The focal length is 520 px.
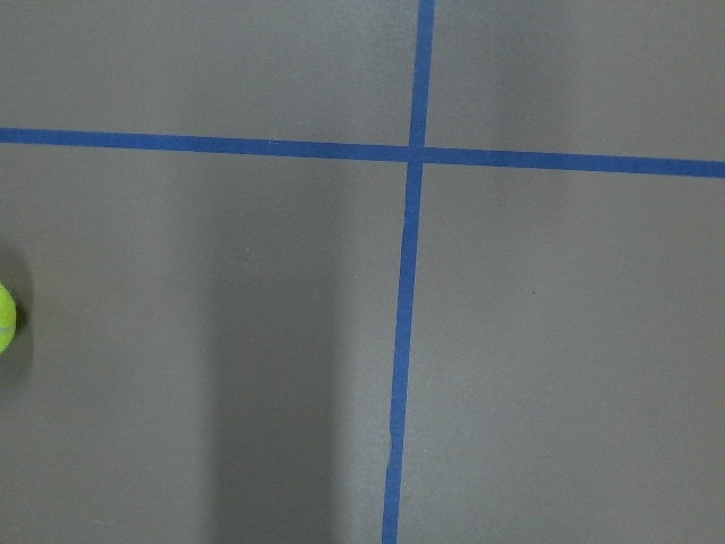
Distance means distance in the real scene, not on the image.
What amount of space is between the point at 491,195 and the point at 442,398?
136 millimetres

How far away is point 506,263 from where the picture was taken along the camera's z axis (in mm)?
336

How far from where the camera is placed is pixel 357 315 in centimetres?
34.5

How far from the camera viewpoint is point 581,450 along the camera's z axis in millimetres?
339

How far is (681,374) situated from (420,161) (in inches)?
8.44

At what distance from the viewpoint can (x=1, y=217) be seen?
360 mm

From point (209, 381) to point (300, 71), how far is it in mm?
215

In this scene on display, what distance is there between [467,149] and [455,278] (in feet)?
0.273

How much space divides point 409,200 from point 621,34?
0.166m

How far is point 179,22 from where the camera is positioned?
344mm

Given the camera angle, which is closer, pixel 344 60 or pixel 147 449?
pixel 344 60

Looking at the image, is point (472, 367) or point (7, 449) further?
point (7, 449)

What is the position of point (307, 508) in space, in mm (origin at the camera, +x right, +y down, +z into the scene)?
(-37, 161, 354)

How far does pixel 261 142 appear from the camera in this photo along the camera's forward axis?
34.4cm

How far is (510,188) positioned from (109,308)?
0.280m

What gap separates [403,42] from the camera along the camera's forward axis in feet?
1.095

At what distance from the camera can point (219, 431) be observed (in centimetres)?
35.6

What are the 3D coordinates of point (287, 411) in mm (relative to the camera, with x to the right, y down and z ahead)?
(-51, 95, 352)

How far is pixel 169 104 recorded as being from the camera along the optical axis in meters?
0.348

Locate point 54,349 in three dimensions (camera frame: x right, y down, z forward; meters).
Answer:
(-0.213, 0.055, 0.362)

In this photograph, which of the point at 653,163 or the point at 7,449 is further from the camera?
the point at 7,449
